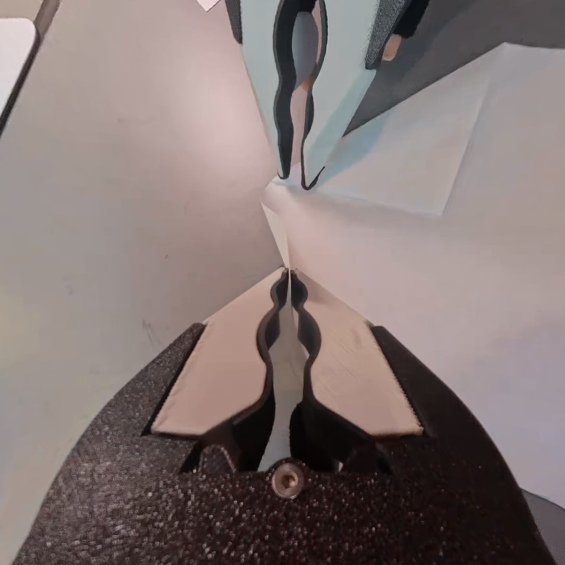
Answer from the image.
Of the two, the surface at 517,479 and the surface at 229,386, which is closest to the camera? -> the surface at 229,386
Depth order question: does the surface at 231,193 come after the surface at 72,71 going away from the camera? (Y/N) -> N
Along the viewing direction, how far away is the surface at 228,230? -> about 19.4 centimeters
Which one is more in the foreground, the surface at 300,5 or the surface at 61,39? -> the surface at 300,5
